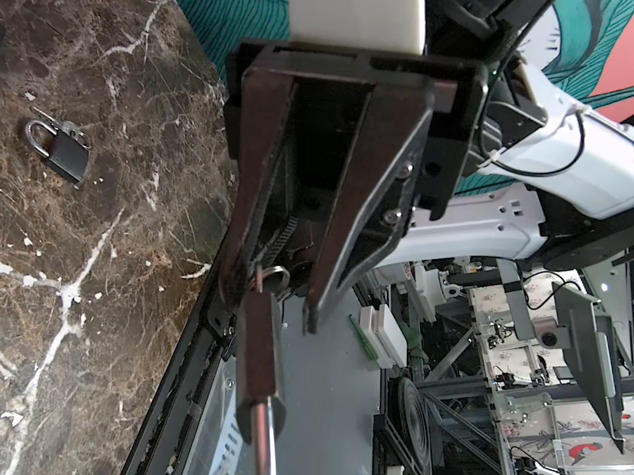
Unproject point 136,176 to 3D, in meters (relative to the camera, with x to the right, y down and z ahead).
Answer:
(-0.182, -0.056, 0.396)

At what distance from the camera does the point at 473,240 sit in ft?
1.44

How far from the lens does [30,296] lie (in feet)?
0.87

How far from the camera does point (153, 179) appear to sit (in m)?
0.42

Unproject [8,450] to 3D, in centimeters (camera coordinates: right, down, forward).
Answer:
(-19.2, 12.4, 22.5)

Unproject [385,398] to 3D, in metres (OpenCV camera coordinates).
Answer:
(0.143, 0.332, 0.908)

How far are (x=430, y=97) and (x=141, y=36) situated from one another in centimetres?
43.0

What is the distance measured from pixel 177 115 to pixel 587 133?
1.317ft

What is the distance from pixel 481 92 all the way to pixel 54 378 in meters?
0.30

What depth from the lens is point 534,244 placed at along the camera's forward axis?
0.44m

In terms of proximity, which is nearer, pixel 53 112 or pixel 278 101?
pixel 278 101

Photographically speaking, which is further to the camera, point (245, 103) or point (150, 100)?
point (150, 100)

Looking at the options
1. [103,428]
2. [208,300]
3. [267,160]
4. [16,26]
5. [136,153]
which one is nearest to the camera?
[267,160]

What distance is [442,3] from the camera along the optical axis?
0.20 m

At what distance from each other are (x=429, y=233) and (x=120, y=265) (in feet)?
0.99

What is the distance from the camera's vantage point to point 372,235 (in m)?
0.17

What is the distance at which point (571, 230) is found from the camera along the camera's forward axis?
16.50 inches

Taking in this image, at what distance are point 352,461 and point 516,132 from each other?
56.7 cm

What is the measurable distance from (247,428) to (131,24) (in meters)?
0.49

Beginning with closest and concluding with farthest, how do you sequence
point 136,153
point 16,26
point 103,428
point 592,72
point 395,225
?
point 395,225
point 103,428
point 16,26
point 136,153
point 592,72

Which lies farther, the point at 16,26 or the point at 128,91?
the point at 128,91

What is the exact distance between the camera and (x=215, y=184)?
52.6 centimetres

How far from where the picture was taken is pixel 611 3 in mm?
593
